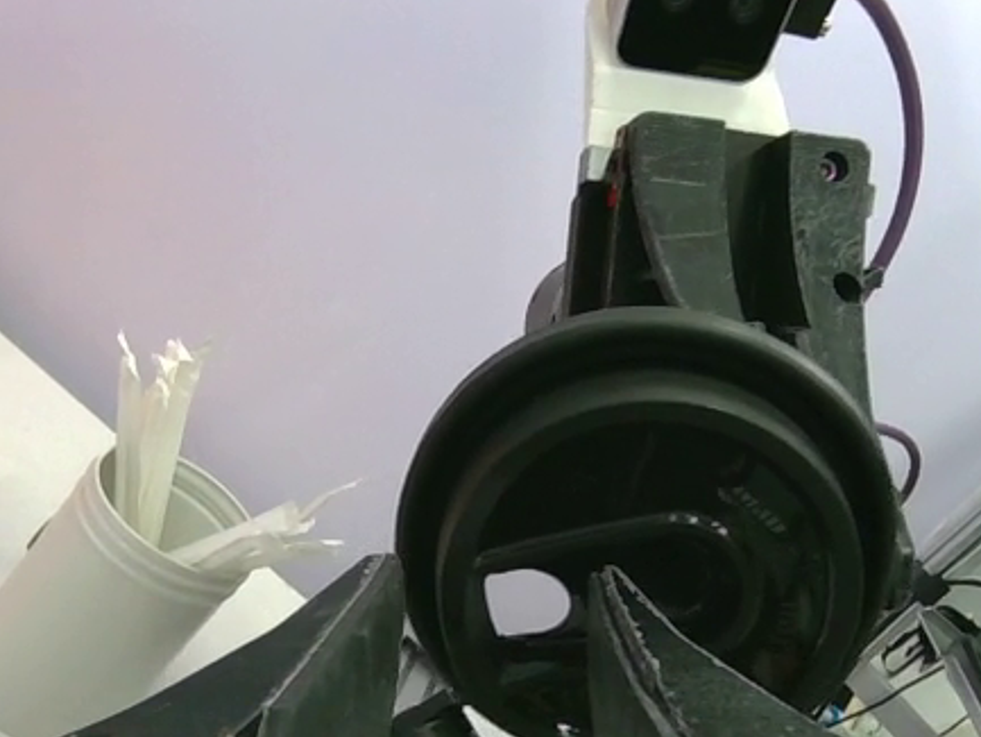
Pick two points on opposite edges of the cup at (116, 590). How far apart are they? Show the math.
Actual span ≈ 18.3 cm
Opposite edges: (9, 734), (204, 473)
Span in pixels = √((204 − 9)² + (734 − 473)²) = 326 px
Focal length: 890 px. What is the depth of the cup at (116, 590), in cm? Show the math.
Distance from the camera = focal length × actual span / span in pixels = 890 × 18.3 / 326 = 50.0 cm
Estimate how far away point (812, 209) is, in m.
0.21
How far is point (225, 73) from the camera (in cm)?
78.8
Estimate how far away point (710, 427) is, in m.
0.13
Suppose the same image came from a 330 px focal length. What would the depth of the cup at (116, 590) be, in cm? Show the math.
Distance from the camera = focal length × actual span / span in pixels = 330 × 18.3 / 326 = 18.5 cm
